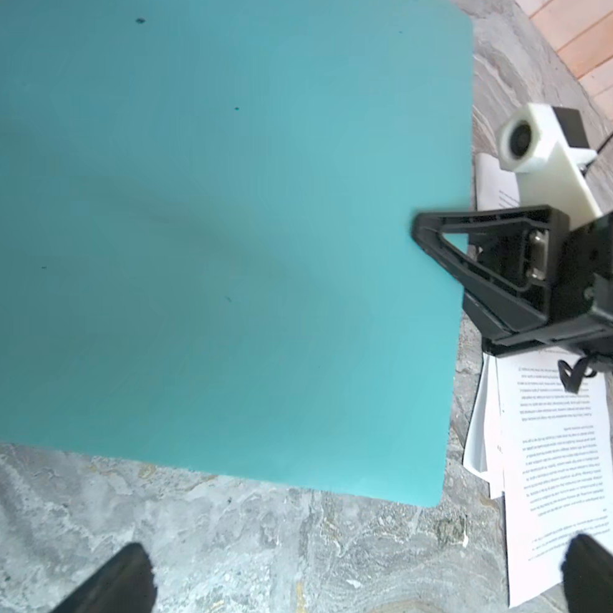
Robot, how far are your fingertips from the teal folder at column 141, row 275?
5.0 inches
